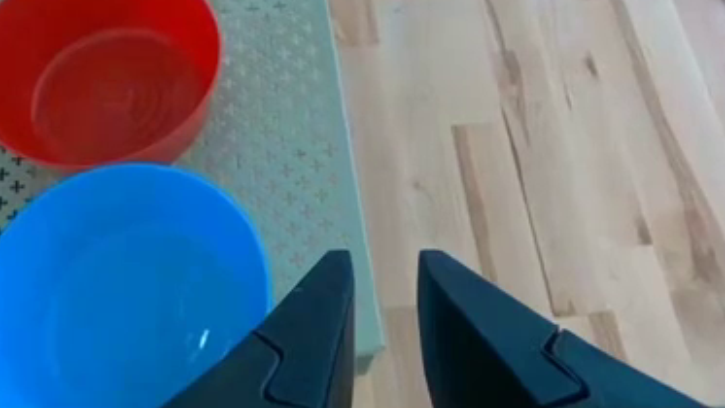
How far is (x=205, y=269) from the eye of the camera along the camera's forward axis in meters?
0.28

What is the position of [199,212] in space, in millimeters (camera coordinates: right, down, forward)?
(-72, 4, 277)

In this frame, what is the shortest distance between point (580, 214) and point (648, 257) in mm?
56

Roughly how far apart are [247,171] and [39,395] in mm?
138

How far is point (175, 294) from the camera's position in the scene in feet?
0.94

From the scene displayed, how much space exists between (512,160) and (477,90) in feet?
0.21

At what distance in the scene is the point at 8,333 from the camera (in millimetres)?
256

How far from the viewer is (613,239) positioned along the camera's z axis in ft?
1.55

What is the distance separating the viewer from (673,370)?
1.447 feet

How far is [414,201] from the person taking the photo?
1.551 feet

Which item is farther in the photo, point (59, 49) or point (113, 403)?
point (59, 49)

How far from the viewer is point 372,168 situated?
1.573 ft

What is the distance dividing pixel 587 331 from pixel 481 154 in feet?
0.48

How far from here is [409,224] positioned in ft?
1.53

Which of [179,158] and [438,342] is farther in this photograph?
[179,158]

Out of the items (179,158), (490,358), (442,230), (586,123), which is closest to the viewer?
(490,358)

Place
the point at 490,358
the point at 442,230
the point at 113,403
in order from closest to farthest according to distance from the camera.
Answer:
1. the point at 490,358
2. the point at 113,403
3. the point at 442,230

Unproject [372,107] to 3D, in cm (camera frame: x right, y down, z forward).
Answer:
(0.7, -7.6, 49.8)

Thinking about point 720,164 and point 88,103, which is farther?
point 720,164

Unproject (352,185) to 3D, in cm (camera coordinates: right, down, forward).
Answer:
(-0.5, -1.0, 32.6)

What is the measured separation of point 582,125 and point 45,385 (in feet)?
1.36

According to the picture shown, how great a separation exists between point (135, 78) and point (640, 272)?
14.42 inches

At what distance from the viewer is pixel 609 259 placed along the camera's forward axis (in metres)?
0.47
